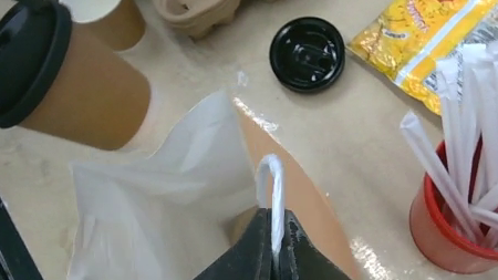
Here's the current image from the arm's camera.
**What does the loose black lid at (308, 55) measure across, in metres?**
Approx. 0.089 metres.

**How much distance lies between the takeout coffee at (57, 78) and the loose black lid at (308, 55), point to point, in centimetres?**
Approx. 32.8 centimetres.

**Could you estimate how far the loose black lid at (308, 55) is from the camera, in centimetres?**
Approx. 52.8 centimetres.

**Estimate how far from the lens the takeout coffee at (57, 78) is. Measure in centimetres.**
Approx. 25.6 centimetres.

